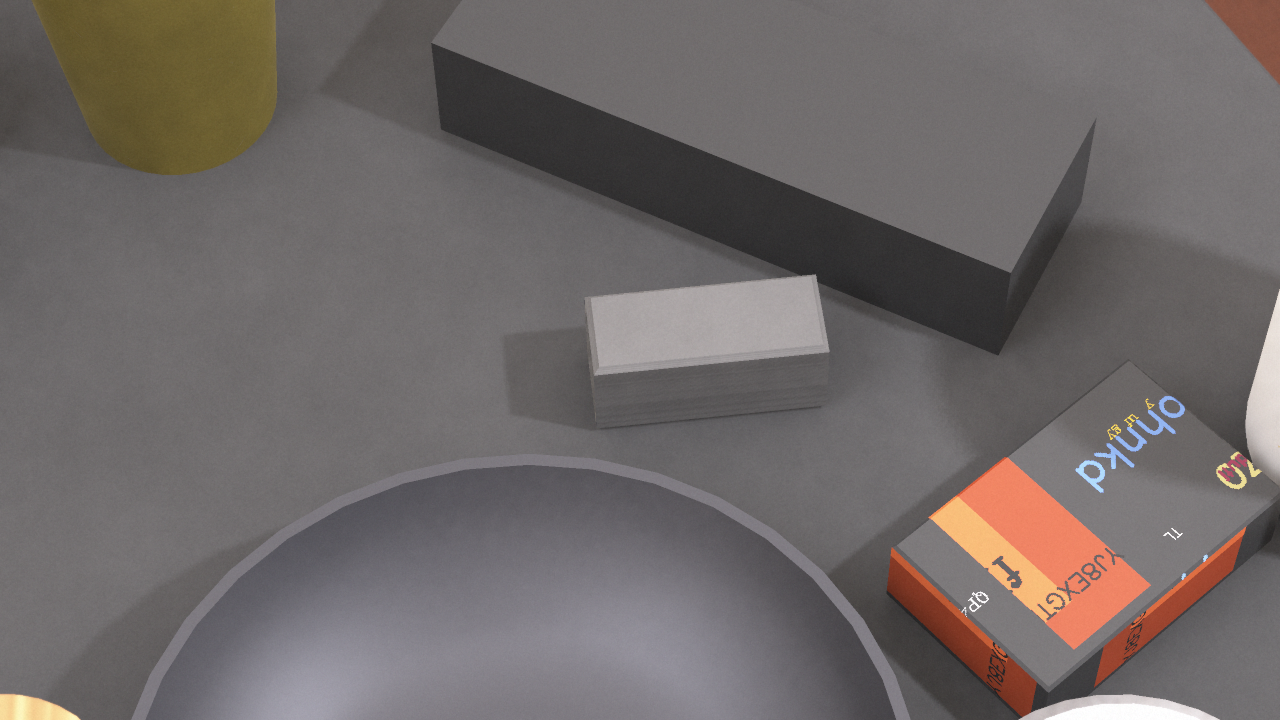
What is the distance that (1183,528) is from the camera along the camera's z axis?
2.221ft

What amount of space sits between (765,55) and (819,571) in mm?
149

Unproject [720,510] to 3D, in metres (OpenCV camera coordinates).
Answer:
(0.018, 0.034, 0.669)

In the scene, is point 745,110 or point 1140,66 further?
point 1140,66

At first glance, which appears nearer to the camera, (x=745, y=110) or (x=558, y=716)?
(x=558, y=716)

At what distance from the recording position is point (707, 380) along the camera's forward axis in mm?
708

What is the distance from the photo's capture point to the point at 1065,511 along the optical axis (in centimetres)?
68.0

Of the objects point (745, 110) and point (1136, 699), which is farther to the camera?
point (745, 110)

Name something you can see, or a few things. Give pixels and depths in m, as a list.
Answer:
- box (1083, 543): 0.675 m

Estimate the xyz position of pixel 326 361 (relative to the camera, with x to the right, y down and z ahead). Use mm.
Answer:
(-78, 0, 735)

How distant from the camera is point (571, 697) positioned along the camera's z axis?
2.219 ft

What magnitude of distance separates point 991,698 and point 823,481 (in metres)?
0.07

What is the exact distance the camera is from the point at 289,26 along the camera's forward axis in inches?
31.34

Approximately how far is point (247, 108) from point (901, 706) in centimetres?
24.2

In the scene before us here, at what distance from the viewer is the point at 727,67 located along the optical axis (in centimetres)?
74.0

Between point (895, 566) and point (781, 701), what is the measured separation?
0.142ft

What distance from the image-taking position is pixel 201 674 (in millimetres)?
656

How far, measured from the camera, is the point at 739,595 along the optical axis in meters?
0.67
